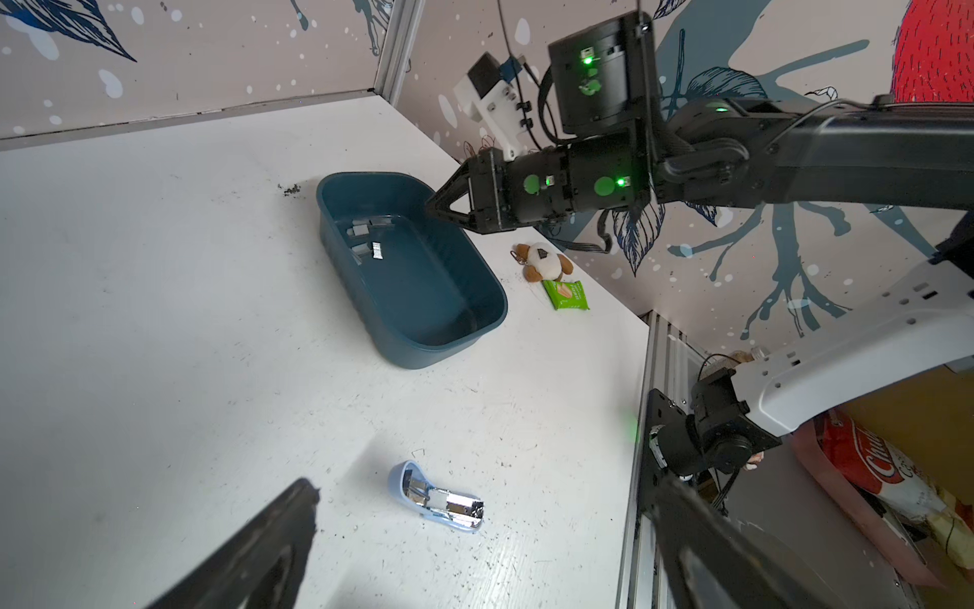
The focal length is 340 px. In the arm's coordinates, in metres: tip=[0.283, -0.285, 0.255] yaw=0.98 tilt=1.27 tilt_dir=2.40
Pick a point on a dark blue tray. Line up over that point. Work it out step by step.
Dark blue tray: at (427, 295)
Where the gripper would land: (337, 593)
Error right in the picture ≈ 0.033 m
Error up in the picture ≈ 0.288 m
Picture right, in the arm's axes = (cos(yaw), sin(yaw)) = (cos(0.98), sin(0.98)) = (0.557, 0.830)
Picture up, in the arm's axes = (-sin(yaw), cos(yaw)) = (-0.830, 0.557)
Move = error right × picture right + error up × picture up = 0.033 × (0.557, 0.830) + 0.288 × (-0.830, 0.557) = (-0.221, 0.188) m
New position = tip + move = (0.283, -0.285) + (-0.221, 0.188) = (0.062, -0.097) m
Distance to move = √((-0.221)² + 0.188²) = 0.290 m
Lined up before the move (within 0.02 m)? 0.290 ≥ 0.02, so no
